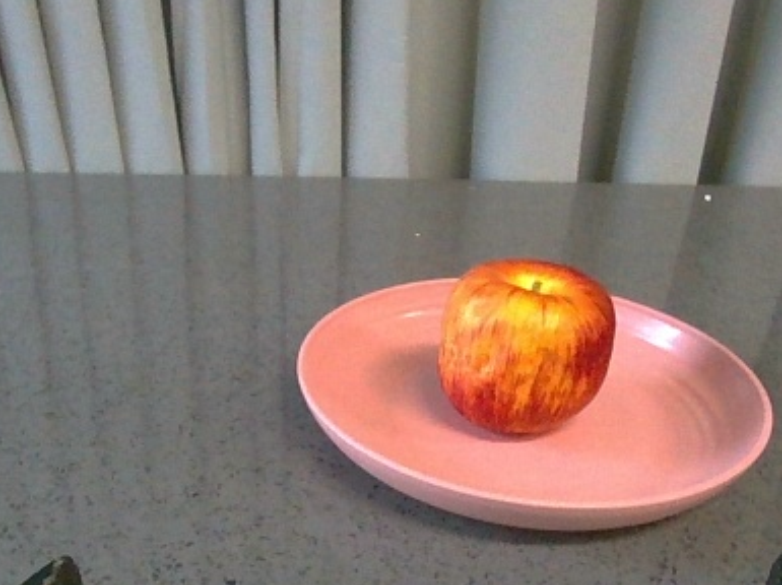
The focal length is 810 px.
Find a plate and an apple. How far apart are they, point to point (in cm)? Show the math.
Plate: at (675, 425), depth: about 34.8 cm
Apple: at (527, 344), depth: about 30.3 cm
Offset across the image: about 8.1 cm
Depth offset = 34.8 - 30.3 = 4.5 cm
Distance = sqrt(offset across the image^2 + depth offset^2) = sqrt(8.1^2 + 4.5^2) = 9.3 cm
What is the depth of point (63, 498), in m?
0.308
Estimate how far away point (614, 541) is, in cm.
29.0
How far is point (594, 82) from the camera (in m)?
0.698
